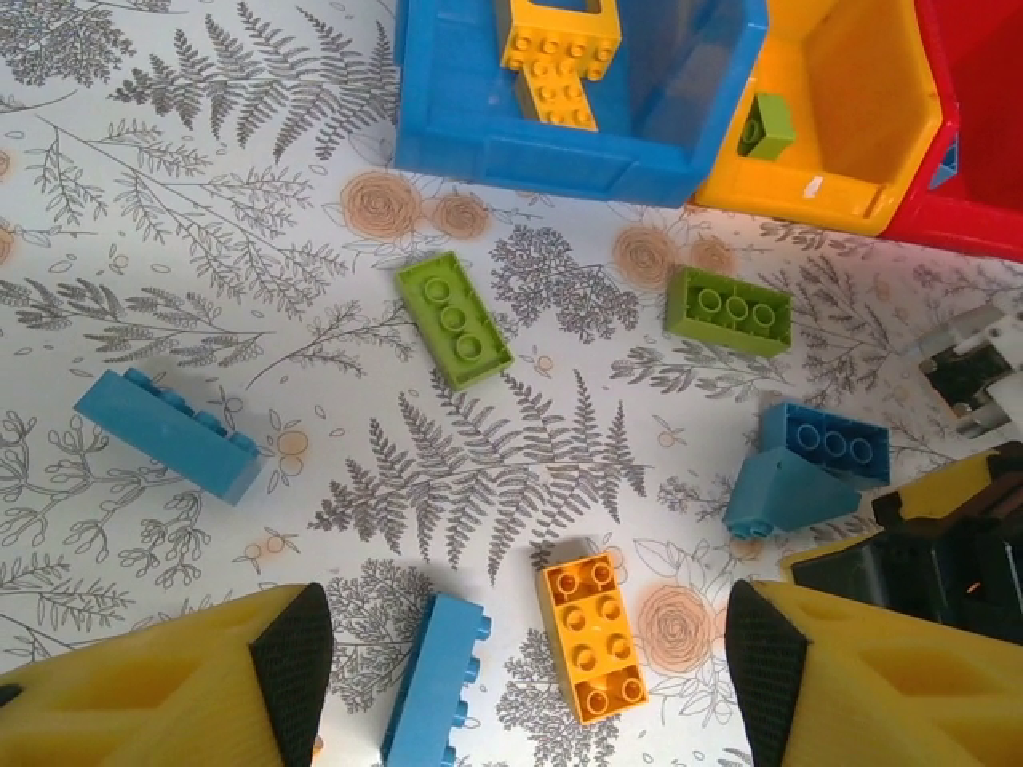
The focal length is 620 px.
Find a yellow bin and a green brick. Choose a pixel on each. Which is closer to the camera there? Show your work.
Yellow bin: at (847, 64), depth: about 39.0 cm
Green brick: at (464, 339), depth: about 29.8 cm
Depths: 29.8 < 39.0
Closer: green brick
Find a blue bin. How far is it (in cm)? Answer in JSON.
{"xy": [665, 99], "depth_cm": 33.0}
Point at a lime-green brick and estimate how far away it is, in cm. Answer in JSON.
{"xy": [769, 131], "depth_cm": 35.8}
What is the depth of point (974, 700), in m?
0.058
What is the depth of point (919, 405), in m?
0.368
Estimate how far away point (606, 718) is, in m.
0.271
